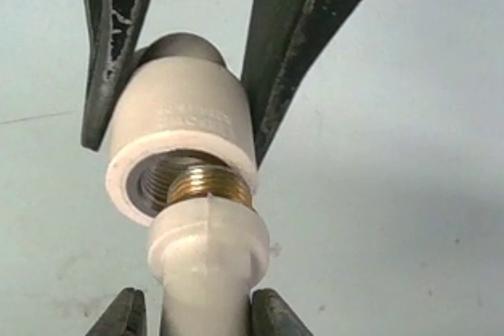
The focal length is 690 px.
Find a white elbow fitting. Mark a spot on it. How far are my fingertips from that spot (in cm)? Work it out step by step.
Where the fingertips would meet: at (197, 300), depth ≈ 14.9 cm
White elbow fitting: at (183, 119), depth ≈ 15.8 cm
Forward = object depth - fingertip depth = 15.8 - 14.9 = 0.9 cm
Right of the fingertips ≈ -0.3 cm
Down from the fingertips ≈ -4.0 cm
Straight-line distance = √(forward² + right² + down²) = √(0.9² + (-0.3)² + (-4.0)²) = 4.1 cm
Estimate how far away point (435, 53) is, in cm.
72.6
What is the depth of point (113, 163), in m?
0.167
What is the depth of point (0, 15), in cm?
51.4
